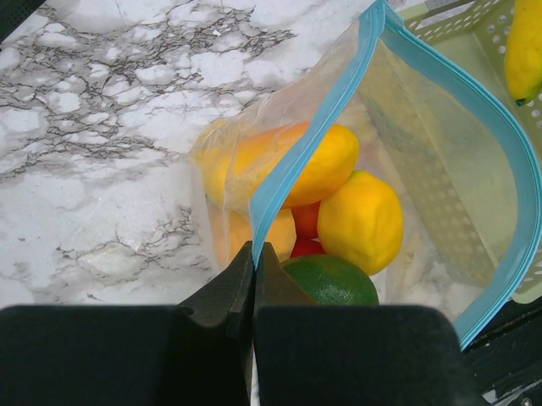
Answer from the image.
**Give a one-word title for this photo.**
Produce

**How much farther from the camera is the spot at <34, 266> than the green lime at <332, 281>? (Unit: cm) Round it. Just the number.**
10

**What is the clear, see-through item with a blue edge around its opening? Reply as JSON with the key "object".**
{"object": "zip-top plastic bag"}

**ok so the spot at <83, 217> and the spot at <292, 347>, which one is further away from the camera in this shot**
spot at <83, 217>

**Length of the straight line joining the spot at <146, 185> and the green lime at <332, 281>? (Unit: cm) Round it. Just the number.**
22

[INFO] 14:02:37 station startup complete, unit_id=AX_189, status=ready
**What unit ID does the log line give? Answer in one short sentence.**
The unit ID in the log line is AX_189.

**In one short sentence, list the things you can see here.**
There is a clear plastic bag holding yellow, orange, red and green produce, a green basket with a yellow item in it, a marbled surface and dark gripper fingers.

**What's the range from the camera to the spot at <178, 168>? (Unit: cm) Round it. Just the number.**
34

